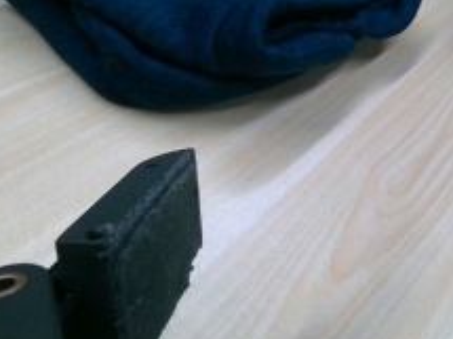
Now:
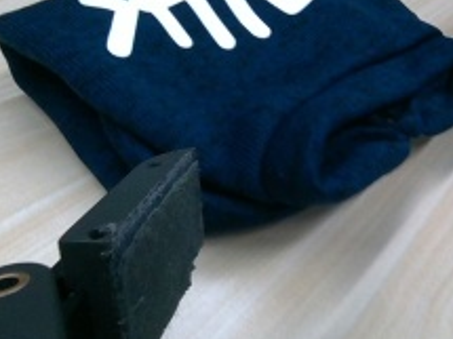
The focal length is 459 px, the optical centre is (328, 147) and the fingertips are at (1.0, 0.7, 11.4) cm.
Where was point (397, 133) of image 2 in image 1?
[343, 31]
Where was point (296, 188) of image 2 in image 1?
[242, 51]
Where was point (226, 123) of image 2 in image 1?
[185, 9]
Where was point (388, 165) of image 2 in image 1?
[333, 50]
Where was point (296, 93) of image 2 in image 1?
out of view
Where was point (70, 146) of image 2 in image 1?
[47, 42]
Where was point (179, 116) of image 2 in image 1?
[143, 3]
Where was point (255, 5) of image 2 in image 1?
out of view
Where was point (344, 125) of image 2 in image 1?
[291, 13]
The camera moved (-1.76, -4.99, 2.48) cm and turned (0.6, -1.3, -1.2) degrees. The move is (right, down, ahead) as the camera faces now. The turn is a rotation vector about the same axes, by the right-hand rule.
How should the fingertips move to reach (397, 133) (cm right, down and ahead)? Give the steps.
Match in image 1: (343, 31)
Lens distortion: small
Corrected for the turn = (343, 31) rotated by (-0.6, 1.3, 1.2) degrees = (356, 36)
Parallax in y = 36 - 133 = -97 px
Pixels from centre = 36 - 147 = -111 px
Depth = (focal length * move down - pixels from centre * move ahead) / parallax = (459 * (-4.99) - (-111) * 2.48) / (-97) = (-2290.41 - (-275.28)) / (-97) = -2015.13 / (-97) = 20.8 cm
Right of the camera = (x - centre x) * depth / focal length = (397 - 328) * 20.8 / 459 = 3.1 cm
Down from the camera = (y - centre y) * depth / focal length = (133 - 147) * 20.8 / 459 = -0.6 cm
From the fingertips = (right, down, depth) - fingertips = (3.1, -0.6, 20.8) - (1.0, 0.7, 11.4) = (2.1, -1.3, 9.4) cm
Between the fingers? no
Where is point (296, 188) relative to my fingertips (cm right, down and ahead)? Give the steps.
Match in image 1: (242, 51)
Lens distortion: small
Corrected for the turn = (242, 51) rotated by (-0.6, 1.3, 1.2) degrees = (255, 55)
Parallax in y = 55 - 188 = -133 px
Pixels from centre = 55 - 147 = -92 px
Depth = (focal length * move down - pixels from centre * move ahead) / parallax = (459 * (-4.99) - (-92) * 2.48) / (-133) = (-2290.41 - (-228.16)) / (-133) = -2062.25 / (-133) = 15.5 cm
Right of the camera = (x - centre x) * depth / focal length = (296 - 328) * 15.5 / 459 = -1.1 cm
Down from the camera = (y - centre y) * depth / focal length = (188 - 147) * 15.5 / 459 = 1.4 cm
From the fingertips = (right, down, depth) - fingertips = (-1.1, 1.4, 15.5) - (1.0, 0.7, 11.4) = (-2.1, 0.7, 4.1) cm
Between the fingers? no
